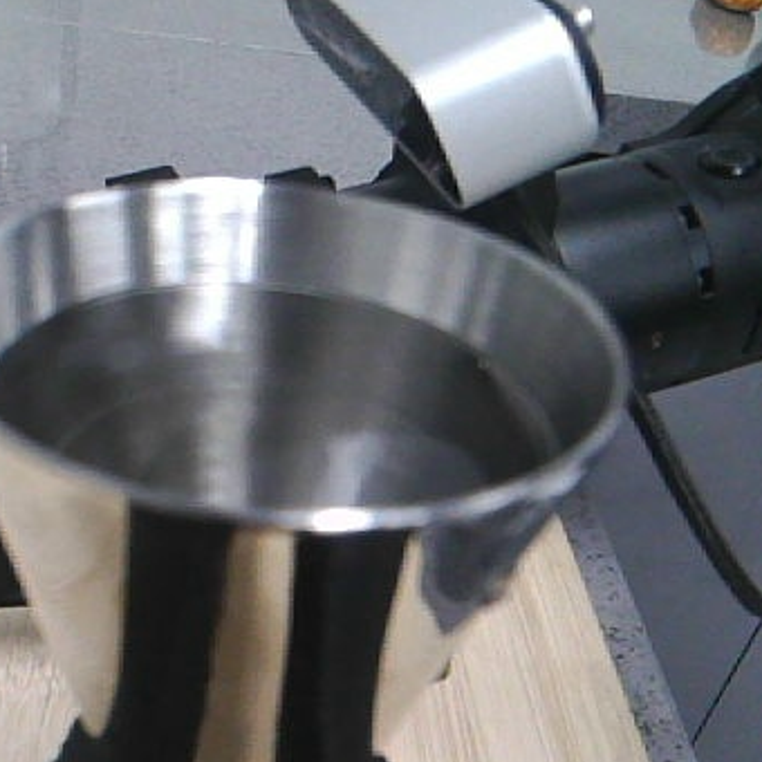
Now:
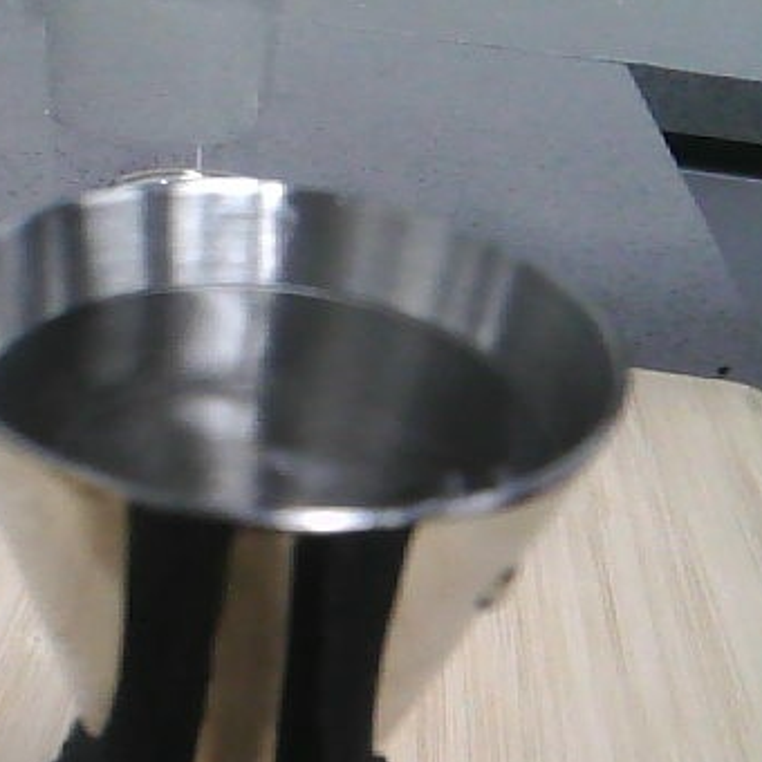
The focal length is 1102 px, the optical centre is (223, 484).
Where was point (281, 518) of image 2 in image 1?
moved
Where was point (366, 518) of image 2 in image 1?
moved
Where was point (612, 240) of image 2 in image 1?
hidden
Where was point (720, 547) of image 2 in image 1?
[497, 694]
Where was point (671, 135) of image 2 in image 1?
hidden
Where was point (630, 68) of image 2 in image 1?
hidden
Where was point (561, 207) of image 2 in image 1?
hidden
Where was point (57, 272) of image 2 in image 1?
moved
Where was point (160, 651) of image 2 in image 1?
on the gripper
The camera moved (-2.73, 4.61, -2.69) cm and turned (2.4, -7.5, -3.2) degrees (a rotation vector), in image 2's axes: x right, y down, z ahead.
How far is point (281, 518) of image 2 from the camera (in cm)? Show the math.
In image 1: it moved, so can't triangulate
Depth by eye ≈ 6.5 cm
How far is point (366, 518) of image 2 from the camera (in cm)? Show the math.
In image 1: it moved, so can't triangulate
Depth by eye ≈ 6.6 cm
